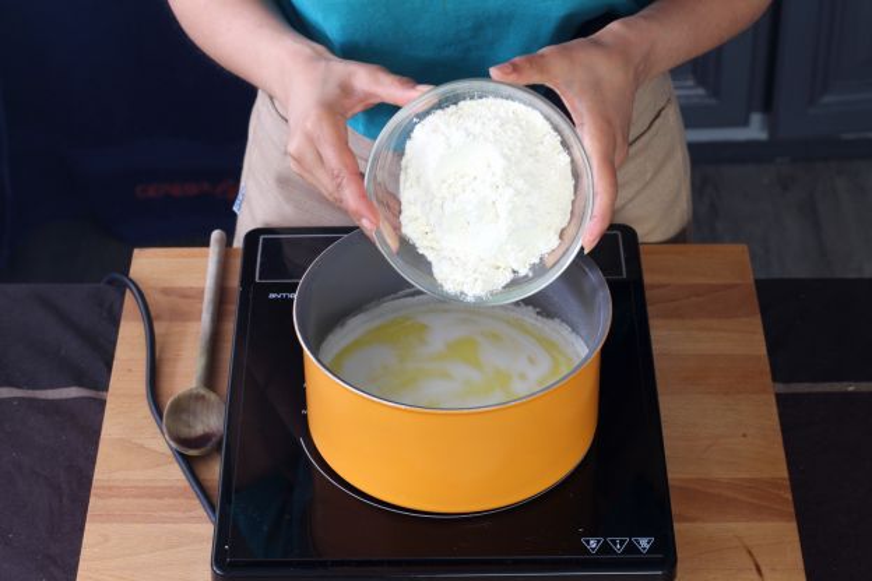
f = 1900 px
The clear glass bowl at column 390, row 189 appears at a camera distance of 118 centimeters.
Along the camera's viewing axis, the wooden spoon at column 197, row 398 is 132 centimeters out.
The distance from the camera to point column 552, row 334 is 129 centimeters.
From the lens, point column 358, row 9 is about 135 centimeters away.
